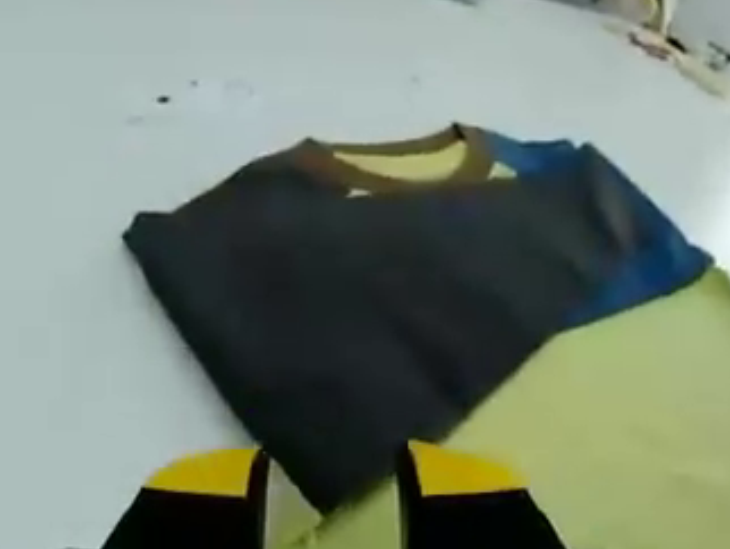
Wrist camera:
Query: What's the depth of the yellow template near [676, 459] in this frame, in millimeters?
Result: ~179 mm
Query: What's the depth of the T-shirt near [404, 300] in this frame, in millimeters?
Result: ~208 mm
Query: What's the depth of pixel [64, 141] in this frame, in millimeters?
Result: ~243 mm
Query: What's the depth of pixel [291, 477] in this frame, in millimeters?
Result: ~145 mm
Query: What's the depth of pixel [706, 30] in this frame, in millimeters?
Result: ~3261 mm
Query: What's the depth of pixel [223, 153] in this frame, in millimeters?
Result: ~267 mm
